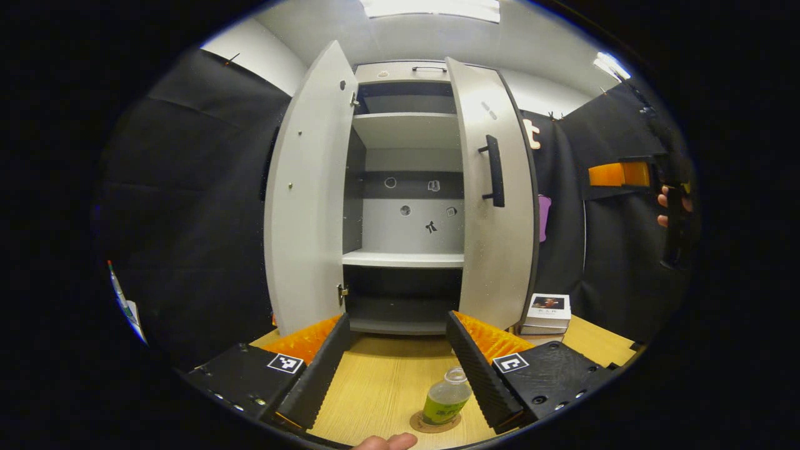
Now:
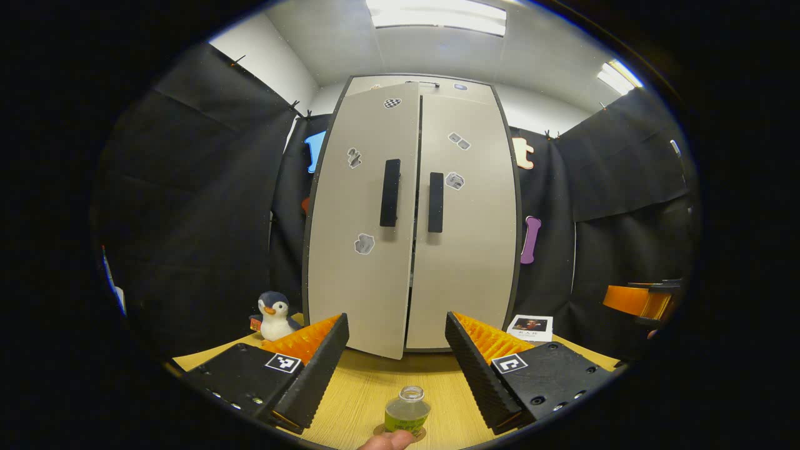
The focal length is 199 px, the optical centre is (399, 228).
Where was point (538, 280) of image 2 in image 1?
[552, 259]
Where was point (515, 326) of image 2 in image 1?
[534, 304]
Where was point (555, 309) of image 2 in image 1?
[570, 287]
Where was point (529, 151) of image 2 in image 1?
[535, 132]
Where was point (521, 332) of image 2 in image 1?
[541, 310]
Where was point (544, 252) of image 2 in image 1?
[556, 230]
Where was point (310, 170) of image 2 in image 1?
hidden
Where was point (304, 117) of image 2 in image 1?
hidden
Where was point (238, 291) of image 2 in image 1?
[255, 287]
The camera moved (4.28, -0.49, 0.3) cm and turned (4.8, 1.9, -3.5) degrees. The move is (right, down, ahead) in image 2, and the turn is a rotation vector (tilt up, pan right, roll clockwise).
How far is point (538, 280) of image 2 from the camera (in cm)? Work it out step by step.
Same point in image 1: (552, 259)
Lens distortion: too large to triangulate
Estimated depth ~ 93.5 cm
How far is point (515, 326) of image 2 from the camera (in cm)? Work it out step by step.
Same point in image 1: (534, 304)
Lens distortion: too large to triangulate
Estimated depth ~ 56.0 cm
